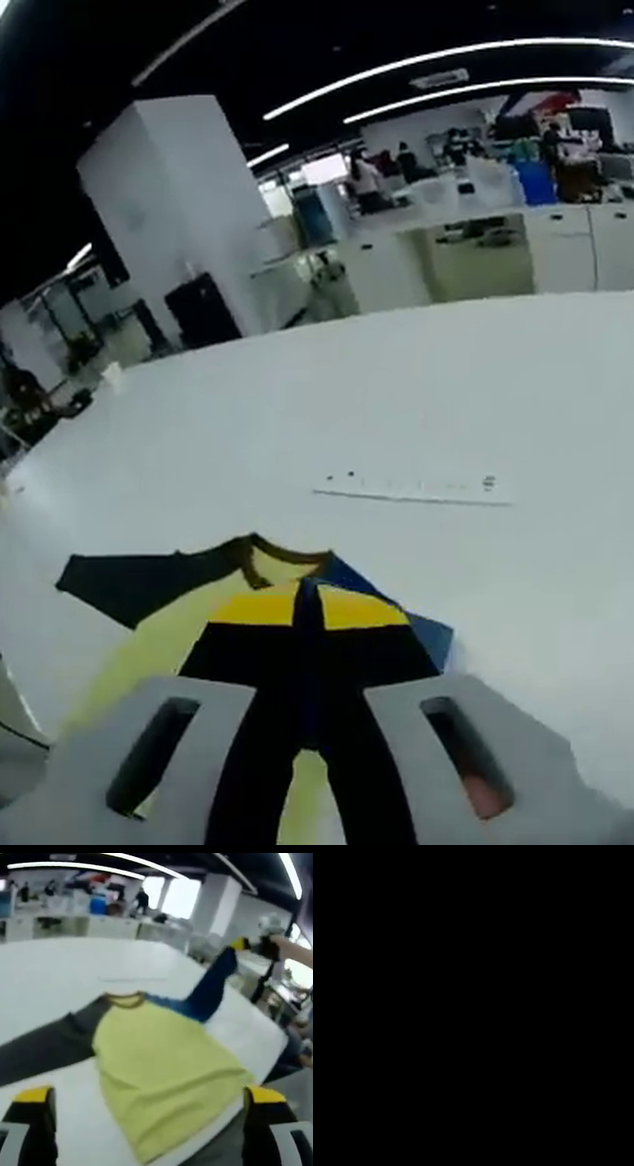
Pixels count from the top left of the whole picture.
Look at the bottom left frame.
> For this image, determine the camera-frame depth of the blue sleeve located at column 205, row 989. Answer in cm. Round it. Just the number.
55
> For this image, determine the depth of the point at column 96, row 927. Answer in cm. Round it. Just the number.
212
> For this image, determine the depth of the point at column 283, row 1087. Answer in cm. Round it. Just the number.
32
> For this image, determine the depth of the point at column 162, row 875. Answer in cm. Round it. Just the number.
476
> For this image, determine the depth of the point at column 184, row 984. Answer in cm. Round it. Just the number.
78
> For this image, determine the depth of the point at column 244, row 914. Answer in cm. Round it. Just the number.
396
